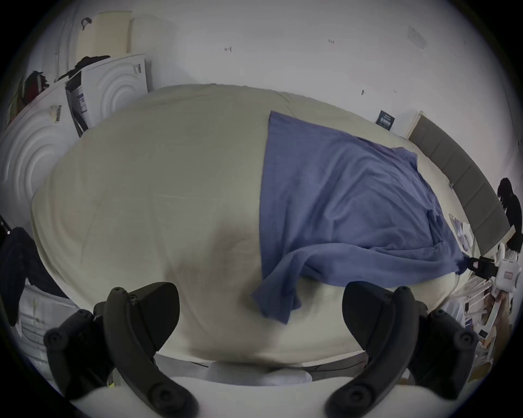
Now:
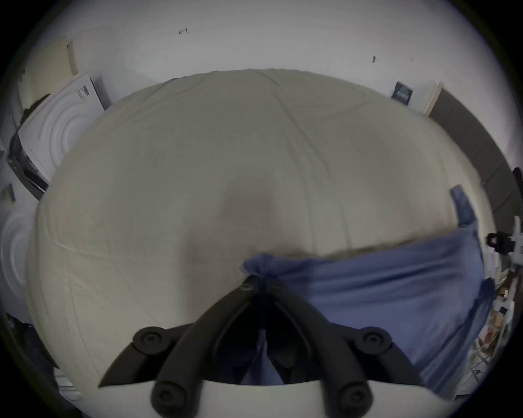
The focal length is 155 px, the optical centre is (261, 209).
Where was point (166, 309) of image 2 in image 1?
[260, 159]
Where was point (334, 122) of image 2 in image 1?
[332, 121]
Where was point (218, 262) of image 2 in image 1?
[284, 148]
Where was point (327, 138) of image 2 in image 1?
[327, 126]
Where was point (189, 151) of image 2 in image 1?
[260, 119]
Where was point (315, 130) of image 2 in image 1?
[321, 122]
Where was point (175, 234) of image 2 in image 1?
[262, 140]
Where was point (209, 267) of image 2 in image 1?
[281, 149]
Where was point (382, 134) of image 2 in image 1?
[364, 131]
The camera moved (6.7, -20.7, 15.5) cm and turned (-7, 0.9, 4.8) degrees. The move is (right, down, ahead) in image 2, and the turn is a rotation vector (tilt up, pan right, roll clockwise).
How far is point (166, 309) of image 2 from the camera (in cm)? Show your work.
Match in image 1: (260, 159)
Lens distortion: too large to triangulate
Depth by eye ~ 9.9 cm
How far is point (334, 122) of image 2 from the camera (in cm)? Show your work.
Match in image 1: (332, 121)
Lens distortion: too large to triangulate
Depth by eye ~ 26.1 cm
